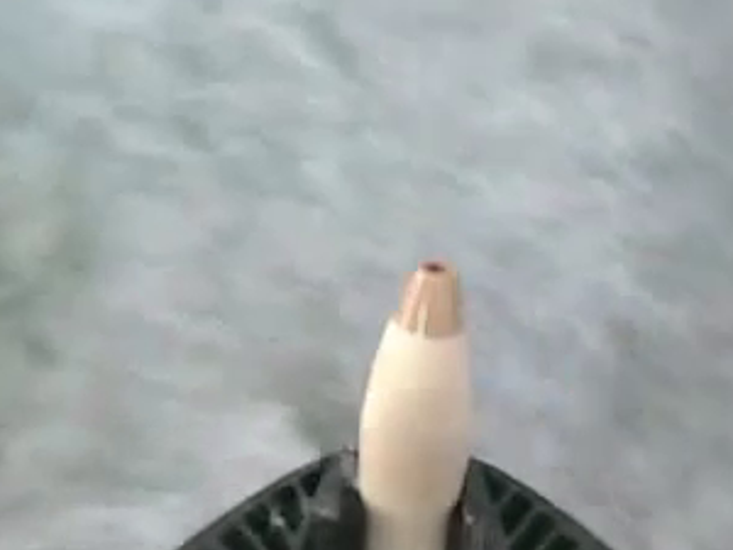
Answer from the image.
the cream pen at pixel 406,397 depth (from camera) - 0.118m.
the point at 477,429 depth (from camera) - 0.232m.
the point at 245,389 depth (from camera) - 0.249m.
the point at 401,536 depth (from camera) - 0.126m.
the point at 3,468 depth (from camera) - 0.266m.
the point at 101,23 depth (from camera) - 0.266m.
